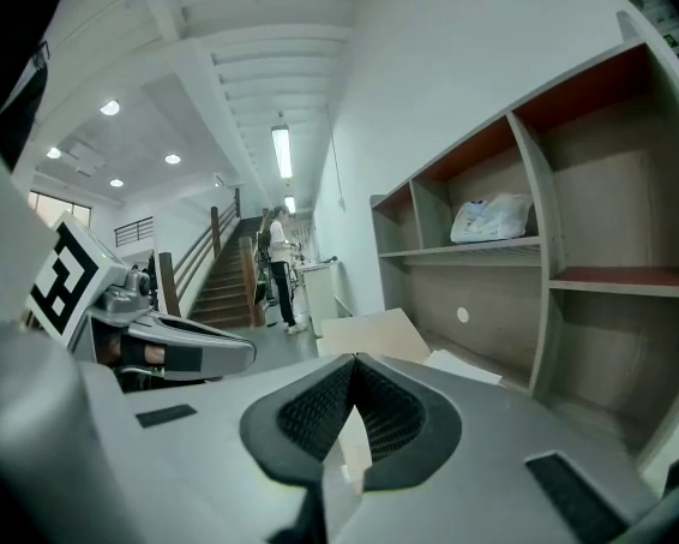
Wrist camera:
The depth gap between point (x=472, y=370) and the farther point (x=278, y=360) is 1227mm.
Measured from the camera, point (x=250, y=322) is 2596mm away.
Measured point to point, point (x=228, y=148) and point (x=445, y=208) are 2755mm apart.
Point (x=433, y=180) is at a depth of 462mm.
